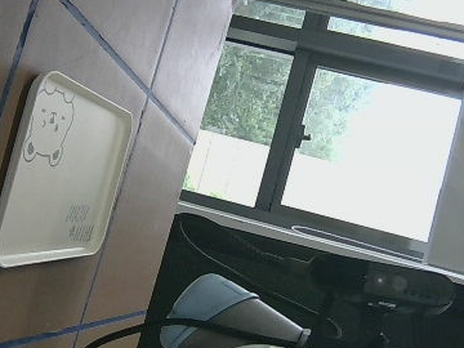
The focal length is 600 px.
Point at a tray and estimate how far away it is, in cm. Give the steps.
Location: (66, 168)
Edge pixels: (40, 261), (87, 89)
Apparent span = √((87 - 40)² + (261 - 89)²) = 178 px
True span ≈ 22.2 cm
Distance = focal length · true span / apparent span = 600 · 22.2 / 178 = 74.8 cm
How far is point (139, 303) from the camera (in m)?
1.266
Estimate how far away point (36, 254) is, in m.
0.733
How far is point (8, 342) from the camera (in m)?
0.725
